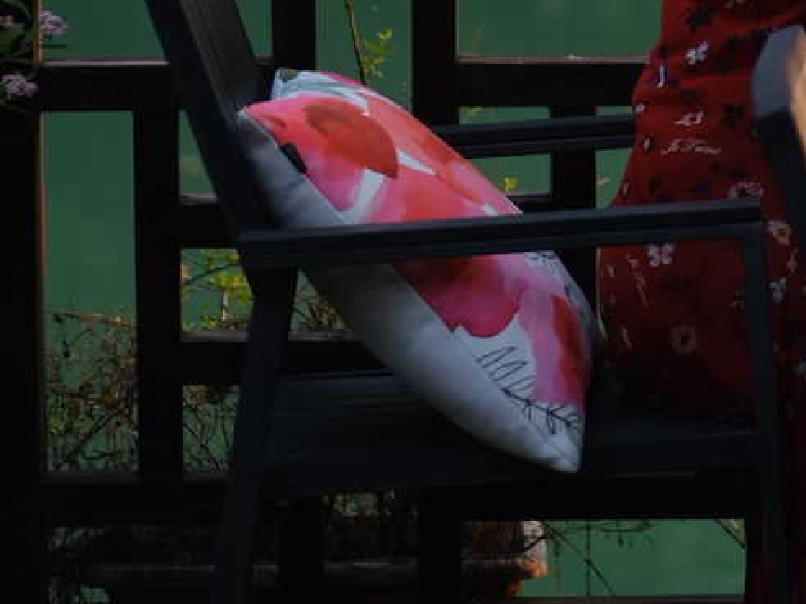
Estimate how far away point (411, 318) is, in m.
6.58
